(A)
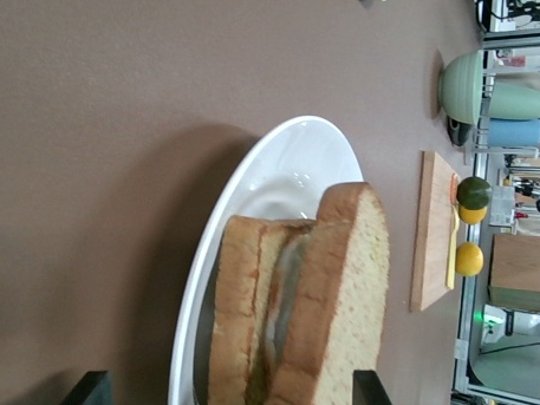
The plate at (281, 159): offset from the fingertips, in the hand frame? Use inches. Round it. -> right 1 inch / up 3 inches / forward 3 inches
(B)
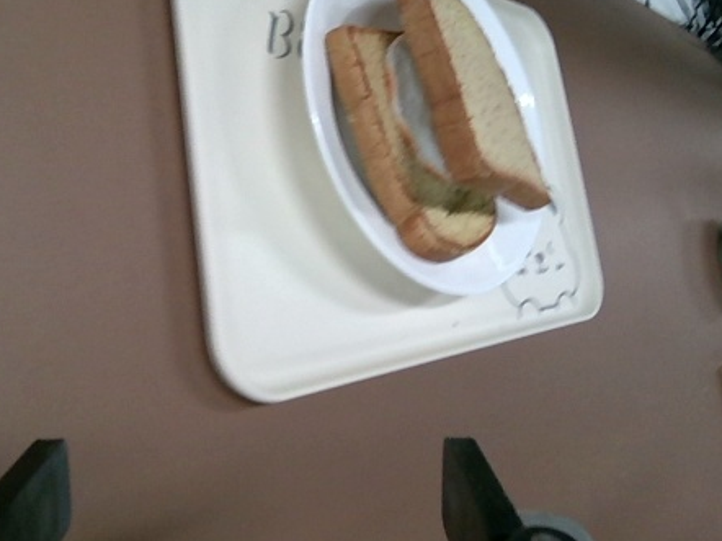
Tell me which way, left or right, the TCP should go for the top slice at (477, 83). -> right
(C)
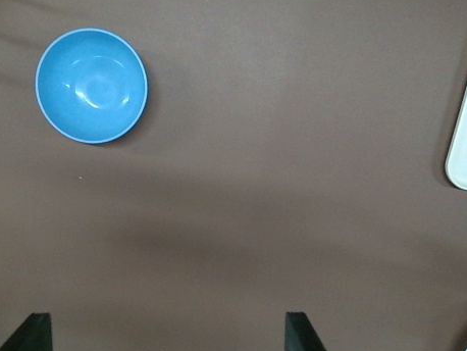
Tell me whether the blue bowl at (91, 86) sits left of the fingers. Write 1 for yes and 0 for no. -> 1
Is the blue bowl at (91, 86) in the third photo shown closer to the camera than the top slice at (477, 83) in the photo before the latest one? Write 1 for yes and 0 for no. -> 0
